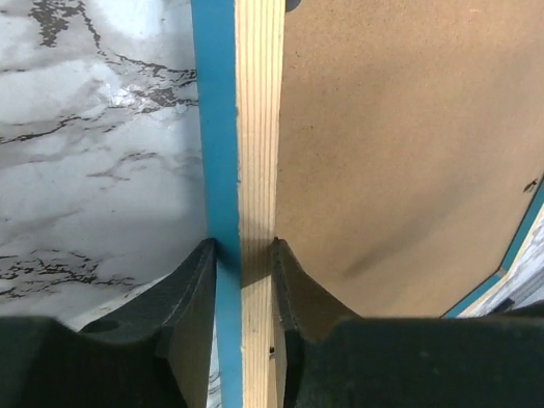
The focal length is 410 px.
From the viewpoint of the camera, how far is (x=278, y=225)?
0.535 ft

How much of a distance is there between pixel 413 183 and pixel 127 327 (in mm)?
182

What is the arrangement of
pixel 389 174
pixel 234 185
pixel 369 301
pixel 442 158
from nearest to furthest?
1. pixel 234 185
2. pixel 389 174
3. pixel 442 158
4. pixel 369 301

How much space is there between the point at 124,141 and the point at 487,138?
22.6cm

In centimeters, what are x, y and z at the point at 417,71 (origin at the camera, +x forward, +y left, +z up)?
(17.1, -6.1, 5.6)

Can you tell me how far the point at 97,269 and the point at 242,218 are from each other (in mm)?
48

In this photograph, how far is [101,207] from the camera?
0.116 m

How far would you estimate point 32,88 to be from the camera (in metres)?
0.090

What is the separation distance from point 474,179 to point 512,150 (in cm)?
4.6

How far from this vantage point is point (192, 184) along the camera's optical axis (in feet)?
0.434

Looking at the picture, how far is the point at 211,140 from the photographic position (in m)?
0.122

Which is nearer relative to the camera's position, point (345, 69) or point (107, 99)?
point (107, 99)

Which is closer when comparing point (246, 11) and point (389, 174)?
point (246, 11)

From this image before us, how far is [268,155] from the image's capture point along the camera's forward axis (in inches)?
4.80

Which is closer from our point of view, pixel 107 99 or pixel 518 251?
pixel 107 99

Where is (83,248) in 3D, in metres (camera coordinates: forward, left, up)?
(0.119, 0.056, -0.013)

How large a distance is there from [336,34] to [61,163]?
0.093 meters

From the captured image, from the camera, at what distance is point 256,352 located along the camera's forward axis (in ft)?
0.577

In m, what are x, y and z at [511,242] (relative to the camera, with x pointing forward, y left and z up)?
(0.420, -0.245, -0.039)

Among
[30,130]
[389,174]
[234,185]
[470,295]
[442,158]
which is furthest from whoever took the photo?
[470,295]

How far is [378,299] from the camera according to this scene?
0.883ft

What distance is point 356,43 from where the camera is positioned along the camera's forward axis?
5.51 inches

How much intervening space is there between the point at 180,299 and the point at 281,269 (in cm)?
3.2
